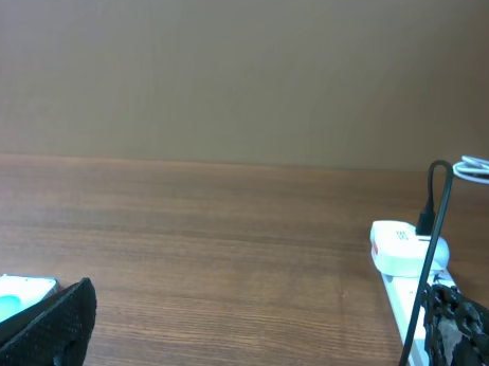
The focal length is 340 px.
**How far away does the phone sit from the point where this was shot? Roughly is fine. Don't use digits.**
three hundred thirty-one millimetres

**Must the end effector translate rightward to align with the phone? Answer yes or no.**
no

